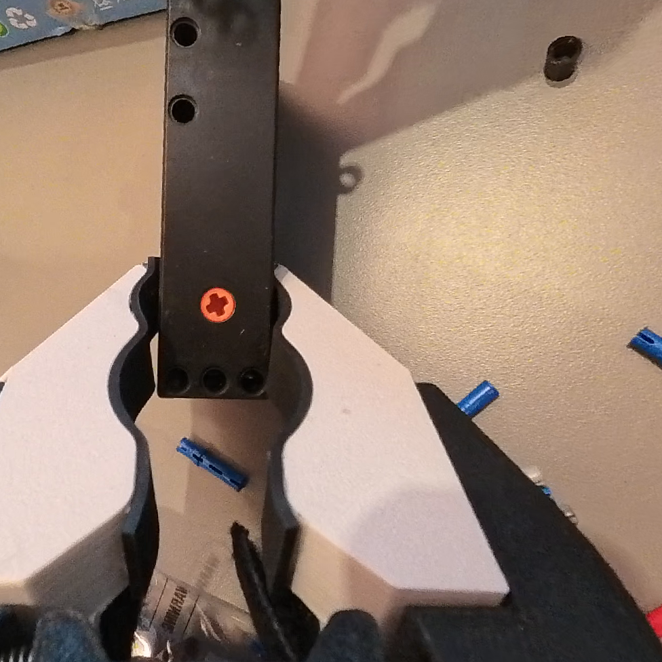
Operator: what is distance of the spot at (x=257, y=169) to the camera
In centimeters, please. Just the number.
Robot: 11
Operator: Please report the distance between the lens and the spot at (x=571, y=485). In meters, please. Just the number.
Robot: 0.15
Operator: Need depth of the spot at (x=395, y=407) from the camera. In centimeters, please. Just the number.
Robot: 9
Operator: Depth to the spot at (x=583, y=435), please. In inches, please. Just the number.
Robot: 6
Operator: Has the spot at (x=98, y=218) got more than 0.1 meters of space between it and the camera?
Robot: Yep
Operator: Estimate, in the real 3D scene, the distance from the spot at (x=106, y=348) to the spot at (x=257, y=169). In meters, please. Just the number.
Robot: 0.05
